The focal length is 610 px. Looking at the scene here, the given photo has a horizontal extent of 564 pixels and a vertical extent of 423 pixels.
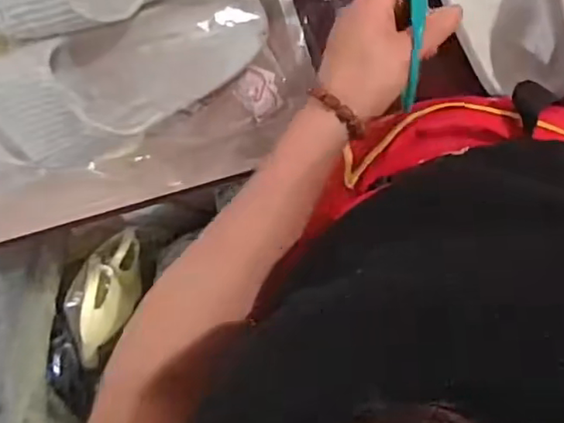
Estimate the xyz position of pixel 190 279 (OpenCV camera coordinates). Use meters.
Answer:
(-0.047, 0.033, 0.349)

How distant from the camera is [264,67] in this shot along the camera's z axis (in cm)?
53.3

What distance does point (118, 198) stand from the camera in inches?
23.65

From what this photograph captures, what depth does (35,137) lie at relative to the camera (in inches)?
20.27

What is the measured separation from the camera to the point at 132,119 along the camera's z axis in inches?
20.76

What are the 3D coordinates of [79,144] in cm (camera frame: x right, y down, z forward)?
(-16.5, -6.1, 53.2)

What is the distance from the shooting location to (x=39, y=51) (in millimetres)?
455

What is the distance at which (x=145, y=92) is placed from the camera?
51.4 cm

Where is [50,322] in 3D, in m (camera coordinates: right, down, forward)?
(-0.362, 0.166, 1.083)

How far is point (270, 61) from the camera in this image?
1.745ft

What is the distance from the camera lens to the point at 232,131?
561 millimetres

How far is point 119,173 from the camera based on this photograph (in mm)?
574
